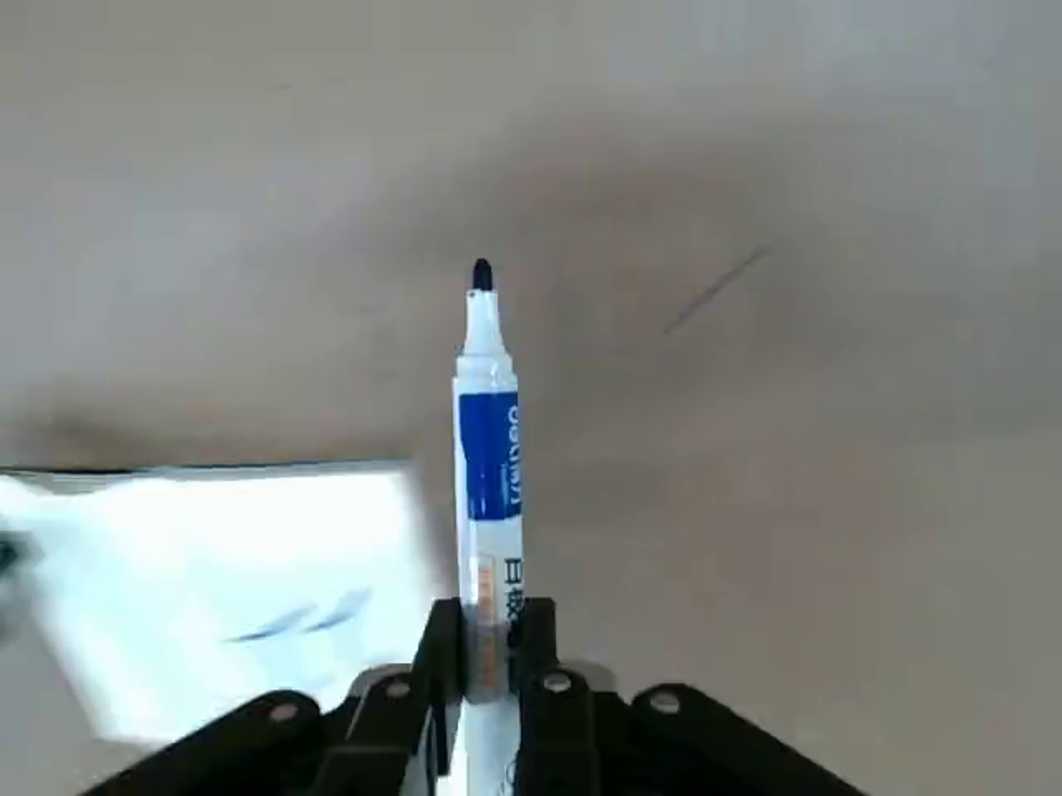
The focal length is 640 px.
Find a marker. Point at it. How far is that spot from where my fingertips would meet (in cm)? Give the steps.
Where the fingertips would meet: at (497, 625), depth ≈ 15.6 cm
Marker: at (488, 485), depth ≈ 13.1 cm
Ahead = object depth - fingertip depth = 13.1 - 15.6 = -2.5 cm
Right of the fingertips ≈ 0.0 cm
Down from the fingertips ≈ -3.7 cm
Straight-line distance = √(ahead² + right² + down²) = √((-2.5)² + 0.0² + (-3.7)²) = 4.5 cm
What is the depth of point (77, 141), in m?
0.259
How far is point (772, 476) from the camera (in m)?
0.235
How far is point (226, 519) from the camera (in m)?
0.320
